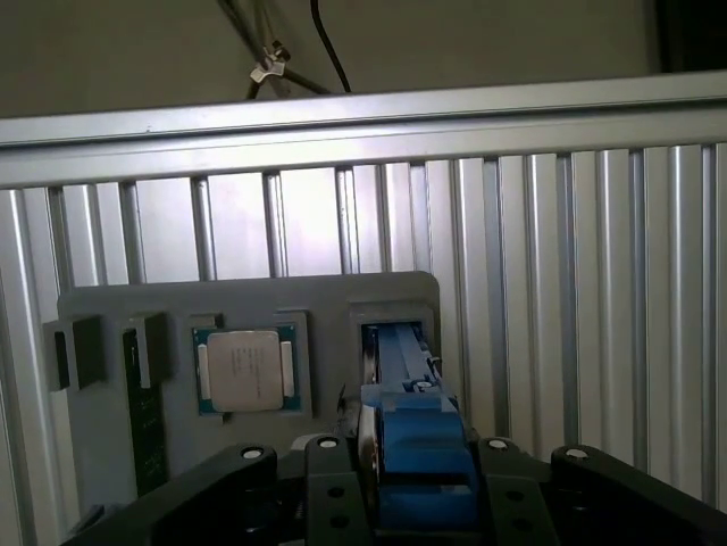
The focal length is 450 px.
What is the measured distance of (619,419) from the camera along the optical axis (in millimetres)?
254

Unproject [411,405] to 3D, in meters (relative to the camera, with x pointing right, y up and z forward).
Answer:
(0.012, -0.033, 0.112)

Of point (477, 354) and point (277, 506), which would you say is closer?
point (277, 506)

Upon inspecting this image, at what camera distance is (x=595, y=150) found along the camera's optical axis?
243 millimetres

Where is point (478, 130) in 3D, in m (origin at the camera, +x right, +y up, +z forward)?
(0.061, 0.079, 0.241)

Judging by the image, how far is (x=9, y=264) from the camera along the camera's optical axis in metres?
0.245

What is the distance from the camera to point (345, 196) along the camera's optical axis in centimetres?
24.4

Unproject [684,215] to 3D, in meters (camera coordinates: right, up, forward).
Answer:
(0.178, 0.033, 0.245)

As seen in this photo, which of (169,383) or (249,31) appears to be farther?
(249,31)

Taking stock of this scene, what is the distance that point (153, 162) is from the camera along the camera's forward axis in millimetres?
240

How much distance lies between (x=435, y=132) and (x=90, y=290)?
20.7 centimetres

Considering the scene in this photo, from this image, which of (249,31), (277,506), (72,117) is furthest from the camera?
(249,31)

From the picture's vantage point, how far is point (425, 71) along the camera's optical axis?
3.239 ft

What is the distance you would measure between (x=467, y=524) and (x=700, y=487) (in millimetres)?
250

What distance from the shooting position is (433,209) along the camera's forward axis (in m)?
0.244

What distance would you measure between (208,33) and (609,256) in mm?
1034

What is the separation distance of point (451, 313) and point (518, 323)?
0.038m

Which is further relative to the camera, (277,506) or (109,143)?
(109,143)

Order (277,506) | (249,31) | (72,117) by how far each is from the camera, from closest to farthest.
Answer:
(277,506)
(72,117)
(249,31)

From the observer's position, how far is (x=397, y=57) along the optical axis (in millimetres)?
986

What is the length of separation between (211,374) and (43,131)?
0.525ft

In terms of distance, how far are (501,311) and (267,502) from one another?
0.184 meters

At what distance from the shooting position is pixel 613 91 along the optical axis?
0.784ft
